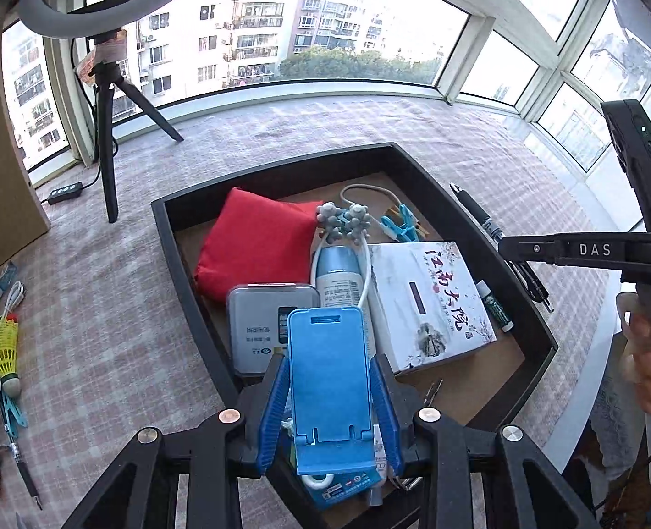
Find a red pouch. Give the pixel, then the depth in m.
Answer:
(252, 248), 0.232 m

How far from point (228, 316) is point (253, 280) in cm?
3.9

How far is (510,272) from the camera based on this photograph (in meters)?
0.28

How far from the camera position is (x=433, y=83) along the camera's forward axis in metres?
0.67

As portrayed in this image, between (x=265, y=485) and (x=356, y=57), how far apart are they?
72.6 cm

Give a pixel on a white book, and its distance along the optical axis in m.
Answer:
(427, 298), 0.243 m

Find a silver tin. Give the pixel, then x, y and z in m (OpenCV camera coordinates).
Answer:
(266, 326), at (-0.043, 0.044, 0.196)

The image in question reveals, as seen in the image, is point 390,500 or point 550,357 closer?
point 390,500

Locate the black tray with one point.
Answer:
(188, 298)

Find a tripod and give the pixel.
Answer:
(106,129)

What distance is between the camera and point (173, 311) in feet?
0.75

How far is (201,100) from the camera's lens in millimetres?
404

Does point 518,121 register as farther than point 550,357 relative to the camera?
Yes

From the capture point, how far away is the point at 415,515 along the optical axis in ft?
0.43

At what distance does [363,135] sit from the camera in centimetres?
44.7

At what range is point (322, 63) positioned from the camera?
0.48 meters

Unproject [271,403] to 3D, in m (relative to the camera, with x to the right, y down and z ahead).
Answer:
(-0.018, 0.045, 0.083)

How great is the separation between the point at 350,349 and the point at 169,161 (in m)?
0.36

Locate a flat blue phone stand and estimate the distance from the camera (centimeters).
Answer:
(328, 381), 11.4 centimeters

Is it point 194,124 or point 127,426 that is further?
point 194,124

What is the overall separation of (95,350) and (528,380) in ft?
1.41

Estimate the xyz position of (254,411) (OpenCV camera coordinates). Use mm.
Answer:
(-22, 45, 77)

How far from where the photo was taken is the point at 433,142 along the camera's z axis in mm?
498
